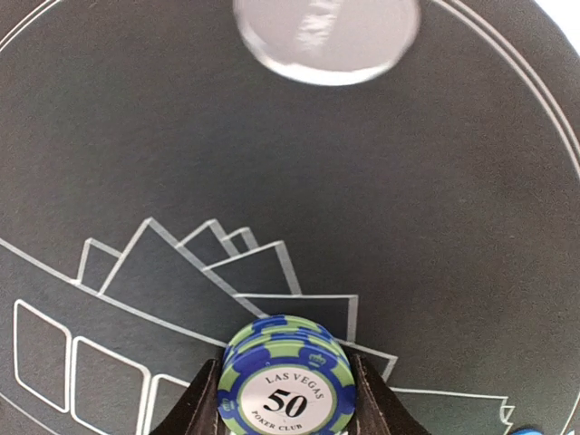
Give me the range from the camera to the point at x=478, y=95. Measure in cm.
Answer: 9.2 cm.
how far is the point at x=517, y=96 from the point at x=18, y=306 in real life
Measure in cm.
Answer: 21.9 cm.
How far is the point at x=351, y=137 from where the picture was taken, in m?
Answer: 0.092 m.
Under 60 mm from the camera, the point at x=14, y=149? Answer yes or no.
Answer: No.
